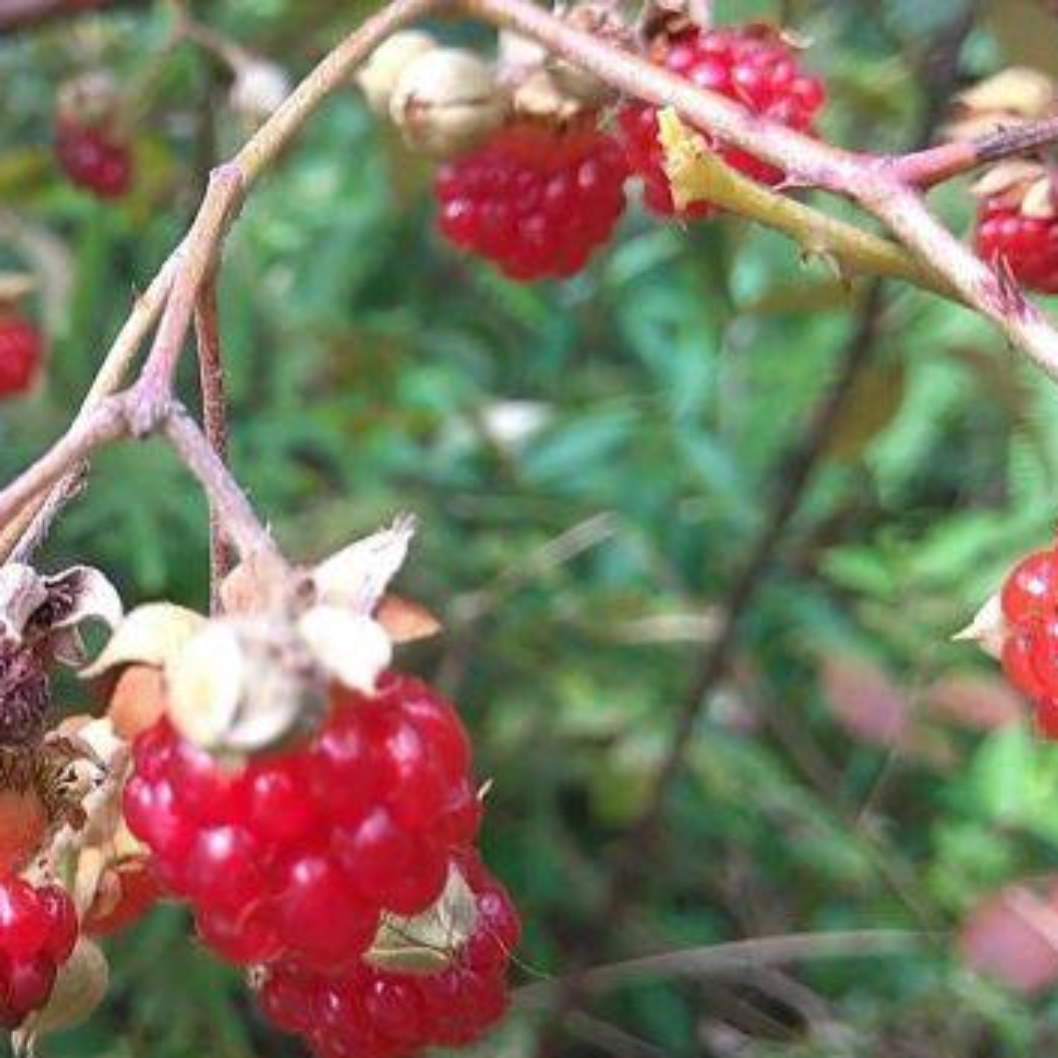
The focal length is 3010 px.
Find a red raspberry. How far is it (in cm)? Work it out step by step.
Pixel: (310, 825)
Opposite edges: (154, 870), (469, 780)
Size in the image = sqrt((469 - 154)**2 + (870 - 780)**2) = 328 px
Real size ~ 1.3 cm
Depth = focal length * real size / size in the image = 3010 * 1.3 / 328 = 11.9 cm
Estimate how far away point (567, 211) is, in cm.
16.8
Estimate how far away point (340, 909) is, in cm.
12.0
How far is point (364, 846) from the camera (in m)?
0.12
